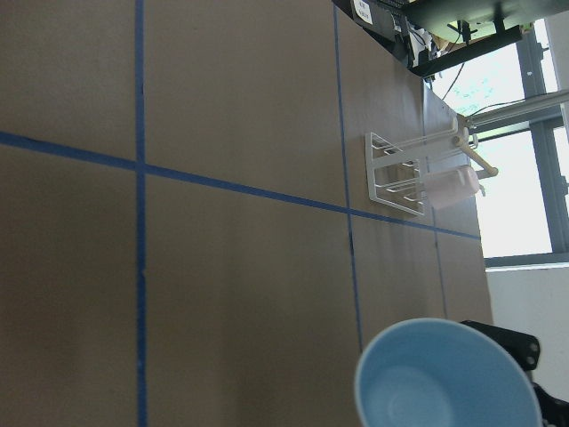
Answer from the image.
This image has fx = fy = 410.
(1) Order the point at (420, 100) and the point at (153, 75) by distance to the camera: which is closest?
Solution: the point at (153, 75)
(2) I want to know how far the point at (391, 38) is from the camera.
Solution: 1.083 meters
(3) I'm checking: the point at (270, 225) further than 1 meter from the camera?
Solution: nope
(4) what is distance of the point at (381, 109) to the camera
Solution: 0.880 meters
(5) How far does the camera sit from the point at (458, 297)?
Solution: 1.069 meters
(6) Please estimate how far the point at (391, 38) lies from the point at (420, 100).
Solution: 0.178 meters
